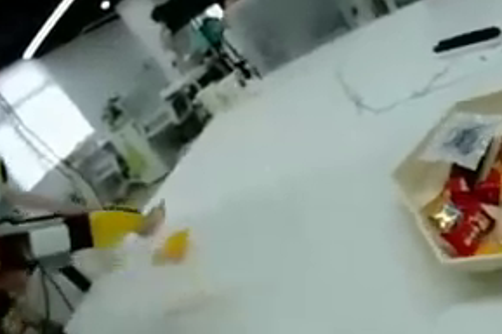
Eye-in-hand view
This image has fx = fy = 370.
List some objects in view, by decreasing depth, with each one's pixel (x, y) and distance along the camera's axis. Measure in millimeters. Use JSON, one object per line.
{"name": "yellow candy packet", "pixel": [174, 249], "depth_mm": 481}
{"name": "red candy packet", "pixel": [461, 221], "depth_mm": 221}

